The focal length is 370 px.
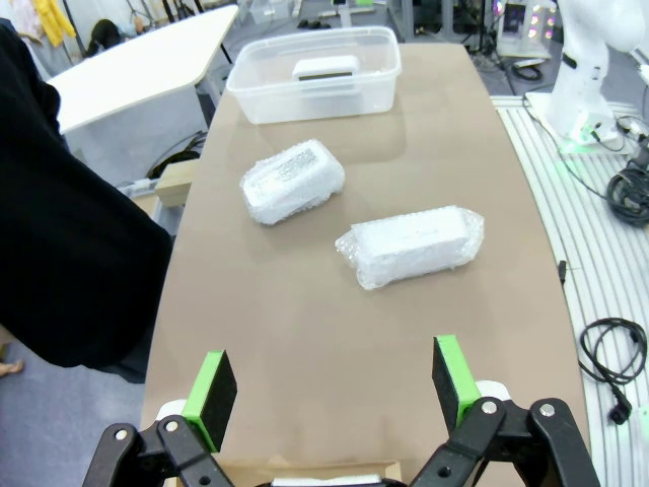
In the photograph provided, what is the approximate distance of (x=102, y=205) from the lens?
58.1 cm

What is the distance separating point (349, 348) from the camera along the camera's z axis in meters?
0.456

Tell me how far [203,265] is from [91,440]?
143.9cm

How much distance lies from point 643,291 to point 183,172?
1824 millimetres

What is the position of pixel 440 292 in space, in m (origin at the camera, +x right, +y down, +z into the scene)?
(0.151, 0.058, 0.475)

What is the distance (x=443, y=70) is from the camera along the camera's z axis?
2.416ft

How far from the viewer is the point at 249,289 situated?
20.49 inches

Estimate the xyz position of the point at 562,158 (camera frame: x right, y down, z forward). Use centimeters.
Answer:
(54.9, -21.2, 72.4)

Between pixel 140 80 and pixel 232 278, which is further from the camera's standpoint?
pixel 140 80

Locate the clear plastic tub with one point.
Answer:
(305,99)

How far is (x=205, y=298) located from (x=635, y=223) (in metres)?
0.877

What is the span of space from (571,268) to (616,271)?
11.2 centimetres

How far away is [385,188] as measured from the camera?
1.903 feet

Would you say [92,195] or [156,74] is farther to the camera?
[156,74]

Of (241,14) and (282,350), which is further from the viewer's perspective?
(241,14)

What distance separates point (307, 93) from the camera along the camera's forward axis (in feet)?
2.057

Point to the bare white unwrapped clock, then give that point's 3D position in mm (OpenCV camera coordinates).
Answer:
(325, 68), at (-5, -358, 671)

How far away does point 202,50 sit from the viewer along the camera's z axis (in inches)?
39.26

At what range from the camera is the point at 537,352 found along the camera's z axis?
409 mm
